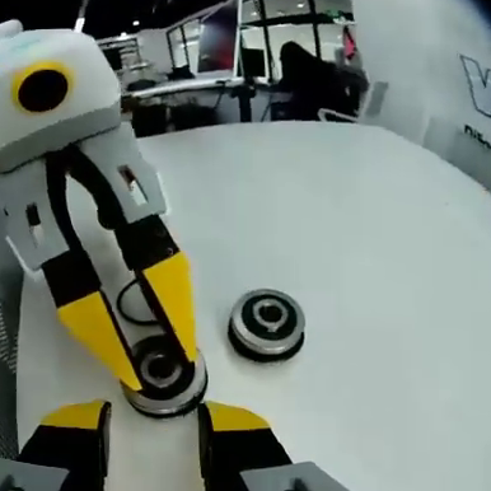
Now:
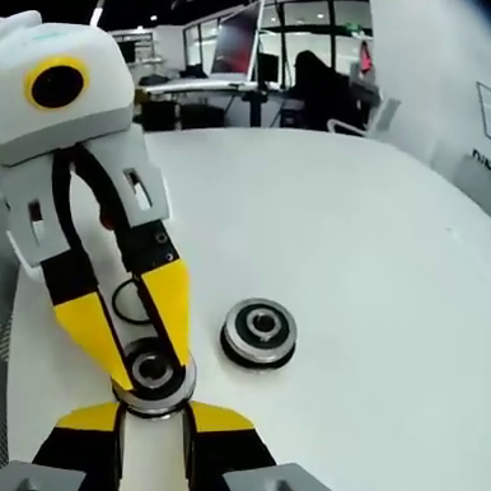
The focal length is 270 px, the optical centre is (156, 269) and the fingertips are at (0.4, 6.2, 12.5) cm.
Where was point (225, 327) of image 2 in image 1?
[232, 320]
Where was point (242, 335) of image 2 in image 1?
[249, 327]
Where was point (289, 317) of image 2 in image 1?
[296, 306]
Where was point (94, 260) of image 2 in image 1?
[96, 262]
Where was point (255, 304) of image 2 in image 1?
[260, 295]
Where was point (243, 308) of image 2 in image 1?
[249, 299]
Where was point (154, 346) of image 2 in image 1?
[162, 344]
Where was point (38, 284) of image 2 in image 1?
[41, 287]
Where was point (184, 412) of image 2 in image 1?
[198, 411]
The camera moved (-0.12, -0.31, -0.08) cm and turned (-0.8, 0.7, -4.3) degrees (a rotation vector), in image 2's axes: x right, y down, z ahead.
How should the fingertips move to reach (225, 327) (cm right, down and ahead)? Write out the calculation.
In image 1: (232, 320)
Lens distortion: small
Corrected for the turn = (232, 320) rotated by (0.8, -0.7, 4.3) degrees = (224, 321)
Disparity in y = 321 - 327 = -6 px, too small to triangulate
Depth by eye: about 14.0 cm
Right of the camera: about 3.8 cm
Down from the camera: about 3.2 cm
Offset = (right, down, depth) - fingertips = (3.8, 3.2, 14.0) - (0.4, 6.2, 12.5) = (3.4, -3.0, 1.5) cm
Between the fingers? no
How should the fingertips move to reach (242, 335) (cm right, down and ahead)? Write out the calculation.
In image 1: (249, 327)
Lens distortion: small
Corrected for the turn = (249, 327) rotated by (0.8, -0.7, 4.3) degrees = (241, 329)
Disparity in y = 329 - 335 = -6 px, too small to triangulate
Depth by eye: about 13.4 cm
Right of the camera: about 4.5 cm
Down from the camera: about 3.5 cm
Offset = (right, down, depth) - fingertips = (4.5, 3.5, 13.4) - (0.4, 6.2, 12.5) = (4.1, -2.7, 0.9) cm
Between the fingers? no
